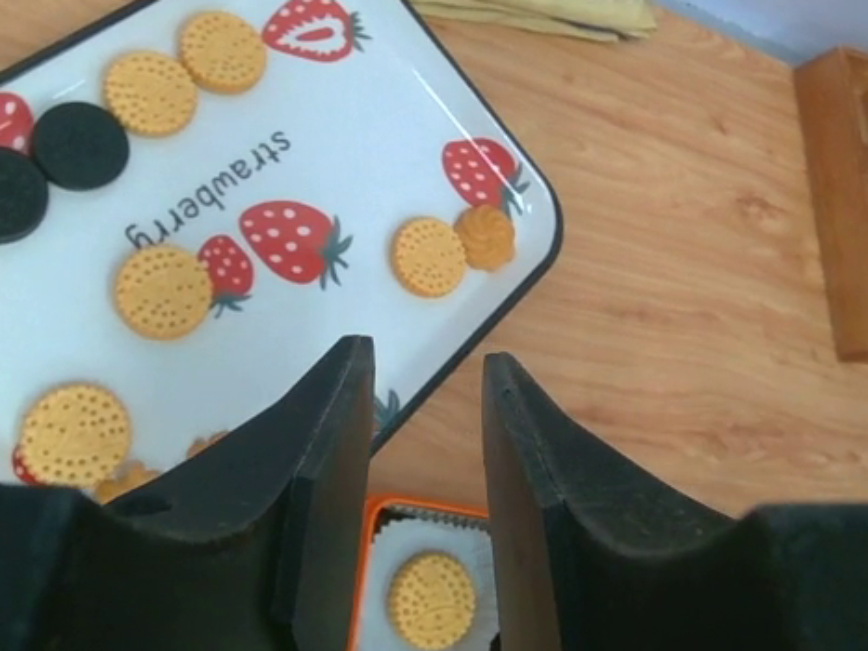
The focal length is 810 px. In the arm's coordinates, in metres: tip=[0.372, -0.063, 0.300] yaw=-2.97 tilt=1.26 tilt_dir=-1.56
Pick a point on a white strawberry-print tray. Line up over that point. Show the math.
White strawberry-print tray: pixel (365, 144)
Where the gripper would land: (165, 469)
Error right in the image ≈ 0.091 m
Error up in the image ≈ 0.196 m
Image right, in the arm's axes = (cos(yaw), sin(yaw)) = (cos(-2.97), sin(-2.97)) = (-0.985, -0.171)
Image up, in the arm's axes = (-sin(yaw), cos(yaw)) = (0.171, -0.985)
Move = error right × image right + error up × image up = 0.091 × (-0.985, -0.171) + 0.196 × (0.171, -0.985) = (-0.056, -0.209) m
Goal = tip + move = (0.372, -0.063) + (-0.056, -0.209) = (0.316, -0.272) m
Length of the move = √((-0.056)² + (-0.209)²) = 0.216 m
Lined up already (within 0.02 m)? 0.216 ≥ 0.02, so no
